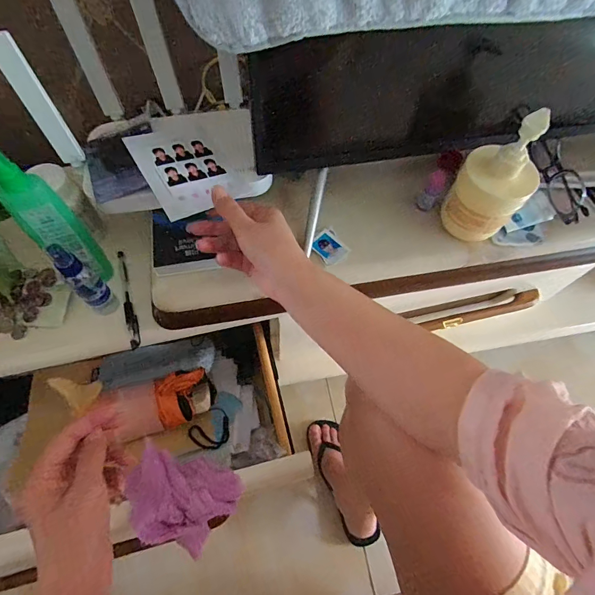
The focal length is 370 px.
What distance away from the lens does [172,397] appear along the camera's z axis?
0.518m

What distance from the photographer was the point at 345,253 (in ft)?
1.472

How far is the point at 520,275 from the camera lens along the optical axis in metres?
0.614

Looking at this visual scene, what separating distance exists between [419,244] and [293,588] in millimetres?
700

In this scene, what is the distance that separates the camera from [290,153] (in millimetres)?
452

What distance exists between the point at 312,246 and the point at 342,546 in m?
0.634

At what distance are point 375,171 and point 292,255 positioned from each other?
22.4cm

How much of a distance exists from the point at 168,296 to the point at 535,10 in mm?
430

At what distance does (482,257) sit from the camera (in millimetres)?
472

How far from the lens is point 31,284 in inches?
19.03

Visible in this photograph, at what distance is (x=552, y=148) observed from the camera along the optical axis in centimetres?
48.0

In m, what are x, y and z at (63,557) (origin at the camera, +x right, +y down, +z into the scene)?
(-0.168, 0.186, 0.268)

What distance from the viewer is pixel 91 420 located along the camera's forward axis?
339mm

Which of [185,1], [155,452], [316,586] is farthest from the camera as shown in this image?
[316,586]

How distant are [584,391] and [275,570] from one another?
84.0 cm

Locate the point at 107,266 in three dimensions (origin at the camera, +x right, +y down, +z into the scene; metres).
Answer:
(-0.247, -0.040, 0.485)

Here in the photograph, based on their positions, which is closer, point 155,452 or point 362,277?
point 155,452

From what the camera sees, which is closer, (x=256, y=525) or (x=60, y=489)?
(x=60, y=489)

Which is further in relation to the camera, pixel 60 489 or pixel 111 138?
pixel 111 138

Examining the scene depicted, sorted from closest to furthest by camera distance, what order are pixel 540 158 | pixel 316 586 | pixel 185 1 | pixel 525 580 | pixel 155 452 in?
pixel 185 1, pixel 525 580, pixel 155 452, pixel 540 158, pixel 316 586

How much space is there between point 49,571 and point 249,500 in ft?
1.902

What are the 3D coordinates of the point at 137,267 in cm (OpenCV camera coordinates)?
(-21.9, -4.1, 51.1)

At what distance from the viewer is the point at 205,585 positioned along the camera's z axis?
0.716 m
